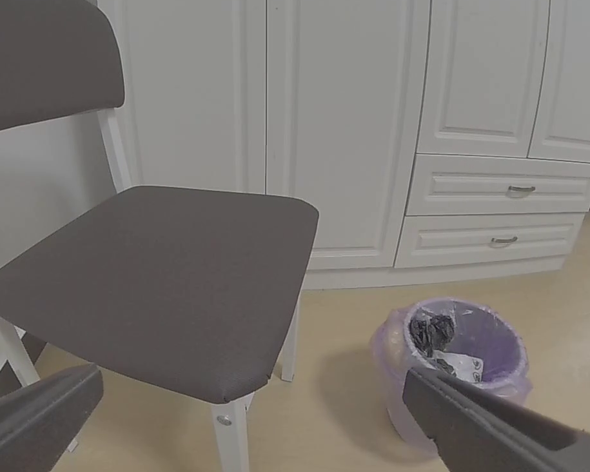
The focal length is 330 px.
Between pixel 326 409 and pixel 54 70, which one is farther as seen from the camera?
pixel 326 409

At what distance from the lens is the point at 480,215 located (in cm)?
99.3

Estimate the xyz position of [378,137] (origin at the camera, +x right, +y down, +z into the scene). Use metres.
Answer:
(0.217, -0.251, 0.835)

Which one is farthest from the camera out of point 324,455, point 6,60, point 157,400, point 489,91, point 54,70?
point 489,91

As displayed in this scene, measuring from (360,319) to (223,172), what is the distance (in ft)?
1.837

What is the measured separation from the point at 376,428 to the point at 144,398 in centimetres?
50.1

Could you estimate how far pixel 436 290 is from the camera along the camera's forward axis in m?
1.089

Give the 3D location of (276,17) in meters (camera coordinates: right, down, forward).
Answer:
(-0.030, -0.491, 0.662)

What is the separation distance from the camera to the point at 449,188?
93.1 centimetres

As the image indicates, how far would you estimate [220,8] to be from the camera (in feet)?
2.082

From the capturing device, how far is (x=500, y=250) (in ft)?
3.543

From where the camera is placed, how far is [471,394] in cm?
7.6

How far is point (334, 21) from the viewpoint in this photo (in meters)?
0.683

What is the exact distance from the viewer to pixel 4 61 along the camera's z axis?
291mm

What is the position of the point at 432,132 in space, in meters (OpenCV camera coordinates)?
(0.371, -0.269, 0.846)

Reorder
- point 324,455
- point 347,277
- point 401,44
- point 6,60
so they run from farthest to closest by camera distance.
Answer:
point 347,277 → point 401,44 → point 324,455 → point 6,60

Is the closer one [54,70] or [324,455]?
[54,70]

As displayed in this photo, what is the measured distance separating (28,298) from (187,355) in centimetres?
20.3

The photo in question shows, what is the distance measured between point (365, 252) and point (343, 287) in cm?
14.1

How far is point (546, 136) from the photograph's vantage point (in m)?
0.895

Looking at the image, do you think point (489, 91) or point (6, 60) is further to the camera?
point (489, 91)

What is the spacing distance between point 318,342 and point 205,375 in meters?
0.657

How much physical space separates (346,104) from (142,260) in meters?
0.625
